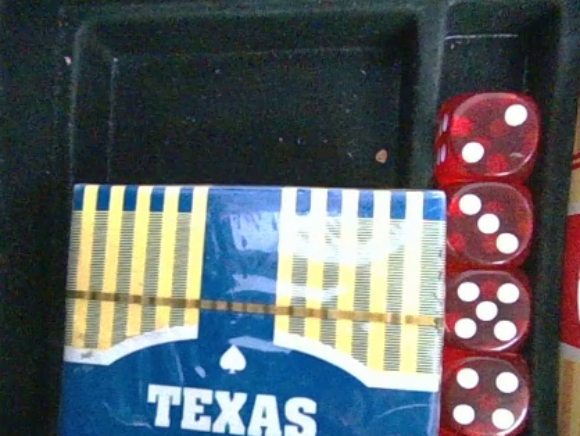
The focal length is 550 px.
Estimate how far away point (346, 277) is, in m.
0.089
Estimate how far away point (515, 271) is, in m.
0.101
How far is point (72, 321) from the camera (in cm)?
9.8
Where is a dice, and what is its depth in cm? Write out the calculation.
Pixel: (487, 131)
Edge pixels: (485, 93), (489, 179)
Size in pixels = √((489 - 485)² + (179 - 93)²) = 86 px
Real size ≈ 1.6 cm
Distance from the camera = focal length × real size / size in pixels = 550 × 1.6 / 86 = 10.2 cm
